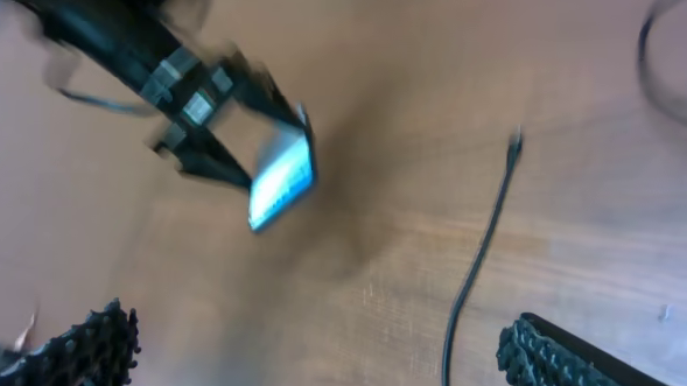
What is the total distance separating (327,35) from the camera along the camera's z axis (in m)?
0.676

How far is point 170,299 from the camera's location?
24.83 inches

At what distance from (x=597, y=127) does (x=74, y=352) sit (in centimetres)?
35.9

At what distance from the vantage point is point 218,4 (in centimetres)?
77.7

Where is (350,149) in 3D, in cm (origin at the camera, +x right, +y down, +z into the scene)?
(0.9, -5.6, 49.4)

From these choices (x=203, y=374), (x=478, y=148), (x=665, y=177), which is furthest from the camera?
(x=203, y=374)

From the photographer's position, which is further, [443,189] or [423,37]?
[423,37]

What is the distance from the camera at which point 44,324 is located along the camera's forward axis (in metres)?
0.788

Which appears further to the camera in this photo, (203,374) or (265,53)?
(265,53)

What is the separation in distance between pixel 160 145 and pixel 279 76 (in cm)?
46.5

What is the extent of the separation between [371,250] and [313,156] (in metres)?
0.139

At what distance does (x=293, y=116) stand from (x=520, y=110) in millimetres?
213

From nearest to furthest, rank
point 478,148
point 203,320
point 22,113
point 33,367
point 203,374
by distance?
point 33,367 → point 478,148 → point 203,374 → point 203,320 → point 22,113

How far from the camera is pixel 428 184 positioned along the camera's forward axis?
1.280ft

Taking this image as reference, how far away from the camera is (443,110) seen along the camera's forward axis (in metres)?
0.422

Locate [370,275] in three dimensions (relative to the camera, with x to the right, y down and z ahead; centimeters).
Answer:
(2.7, 8.4, 38.7)

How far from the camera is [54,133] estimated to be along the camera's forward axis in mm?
760

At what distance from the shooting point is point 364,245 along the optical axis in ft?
1.340

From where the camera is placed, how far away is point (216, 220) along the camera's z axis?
0.644 meters

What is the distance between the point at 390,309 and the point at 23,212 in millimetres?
810

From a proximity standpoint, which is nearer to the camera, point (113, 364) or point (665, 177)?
point (113, 364)

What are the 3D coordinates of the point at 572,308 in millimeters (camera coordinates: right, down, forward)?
(158, 80, 266)
